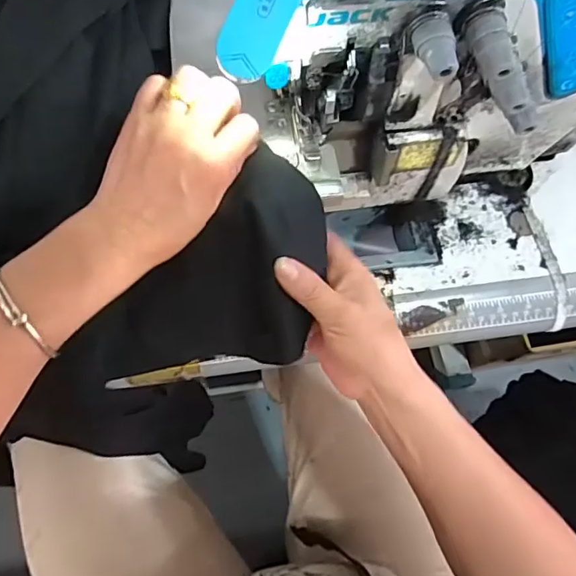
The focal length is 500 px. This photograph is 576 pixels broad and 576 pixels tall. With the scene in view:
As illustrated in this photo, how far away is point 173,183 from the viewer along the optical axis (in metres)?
0.277

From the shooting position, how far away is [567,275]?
1.472 ft

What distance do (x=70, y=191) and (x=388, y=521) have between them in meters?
0.420

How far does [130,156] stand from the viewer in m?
0.284

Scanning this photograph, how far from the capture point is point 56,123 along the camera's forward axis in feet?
1.129

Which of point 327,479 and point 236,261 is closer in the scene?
point 236,261

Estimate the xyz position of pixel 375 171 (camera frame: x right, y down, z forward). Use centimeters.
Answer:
(6.9, -9.6, 39.3)

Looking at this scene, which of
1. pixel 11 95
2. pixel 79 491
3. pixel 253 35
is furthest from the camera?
pixel 79 491

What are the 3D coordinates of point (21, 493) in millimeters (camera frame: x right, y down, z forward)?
(-260, 191, 523)

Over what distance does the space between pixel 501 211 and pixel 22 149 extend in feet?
1.330

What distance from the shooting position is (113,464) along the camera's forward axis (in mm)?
529

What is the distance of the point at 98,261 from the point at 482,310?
1.049 ft

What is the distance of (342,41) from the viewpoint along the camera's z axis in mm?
284

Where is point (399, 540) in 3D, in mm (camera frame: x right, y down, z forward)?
(101, 224, 526)

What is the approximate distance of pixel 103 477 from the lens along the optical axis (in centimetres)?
52.2

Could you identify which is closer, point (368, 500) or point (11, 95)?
point (11, 95)

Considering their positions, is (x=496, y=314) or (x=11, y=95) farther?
(x=496, y=314)

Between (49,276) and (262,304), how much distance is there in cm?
14.3

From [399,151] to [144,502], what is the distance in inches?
16.33

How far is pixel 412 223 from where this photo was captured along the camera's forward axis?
0.455m

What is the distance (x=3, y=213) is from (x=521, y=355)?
85.5cm

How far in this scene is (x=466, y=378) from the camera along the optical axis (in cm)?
109.9

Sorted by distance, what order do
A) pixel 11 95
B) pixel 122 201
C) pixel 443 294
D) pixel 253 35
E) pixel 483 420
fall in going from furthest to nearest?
1. pixel 483 420
2. pixel 443 294
3. pixel 11 95
4. pixel 122 201
5. pixel 253 35
